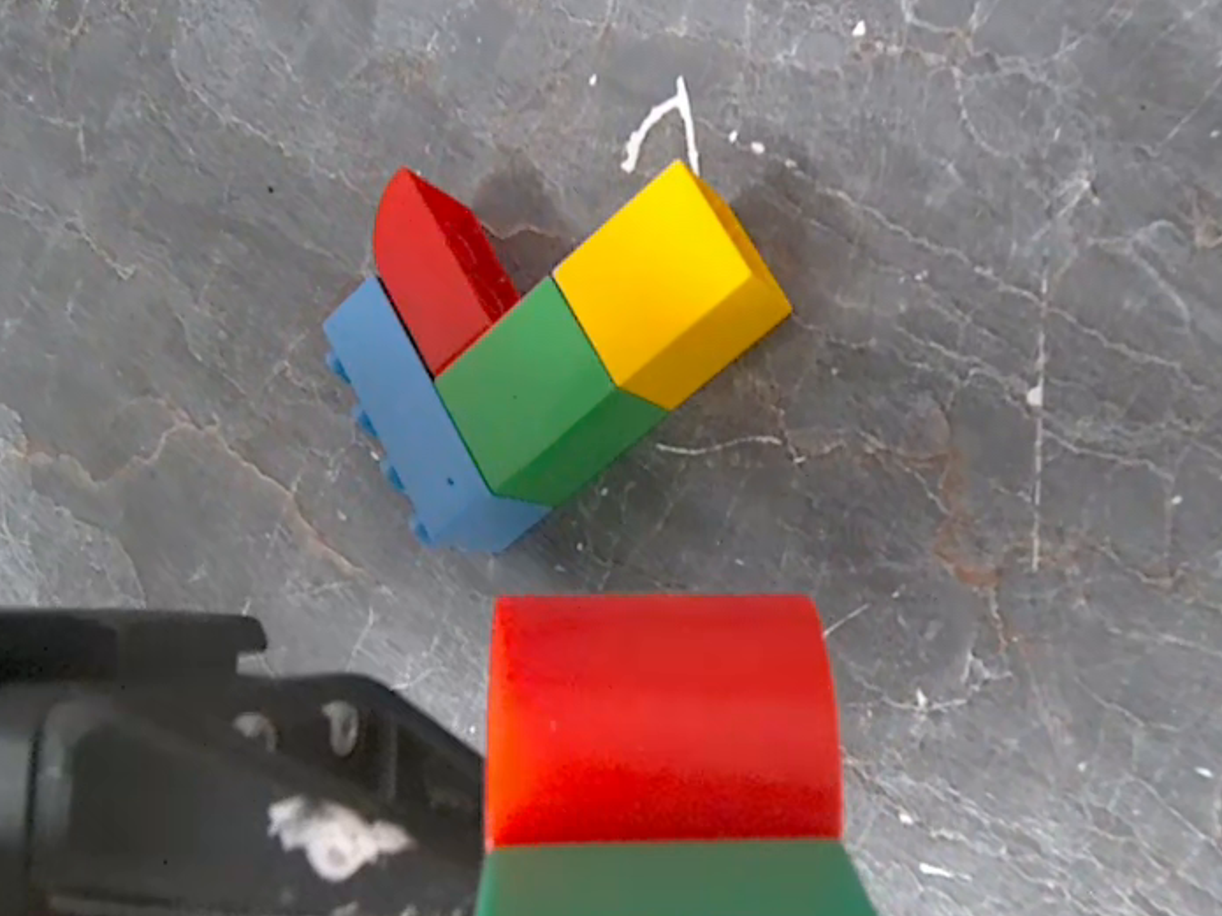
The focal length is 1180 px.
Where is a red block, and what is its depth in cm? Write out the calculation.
Location: (436, 262)
Edges: (389, 182), (477, 339)
Apparent size = sqrt((477 - 389)^2 + (339 - 182)^2) = 180 px
Physical size: about 4.4 cm
Depth = focal length * physical size / apparent size = 1180 * 4.4 / 180 = 28.8 cm
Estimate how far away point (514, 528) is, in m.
0.298
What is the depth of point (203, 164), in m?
0.355
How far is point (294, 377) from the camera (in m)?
0.339
